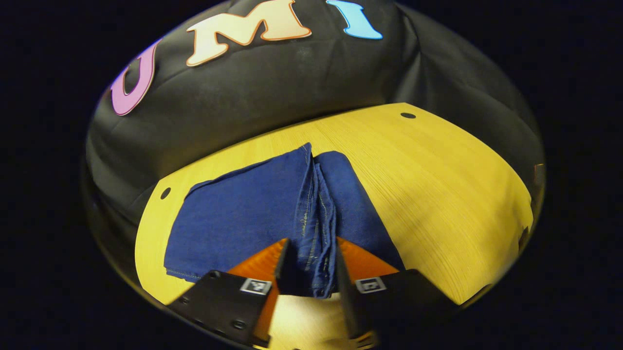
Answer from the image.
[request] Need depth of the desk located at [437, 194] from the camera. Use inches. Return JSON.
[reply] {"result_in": 6.5}
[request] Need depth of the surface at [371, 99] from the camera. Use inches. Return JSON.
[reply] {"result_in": 16.4}
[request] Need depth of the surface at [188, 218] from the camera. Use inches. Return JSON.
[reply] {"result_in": 7.3}
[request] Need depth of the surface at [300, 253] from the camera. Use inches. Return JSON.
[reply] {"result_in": 5.1}
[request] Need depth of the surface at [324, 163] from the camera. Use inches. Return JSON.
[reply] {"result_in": 9.0}
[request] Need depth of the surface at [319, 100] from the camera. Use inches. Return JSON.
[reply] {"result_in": 15.1}
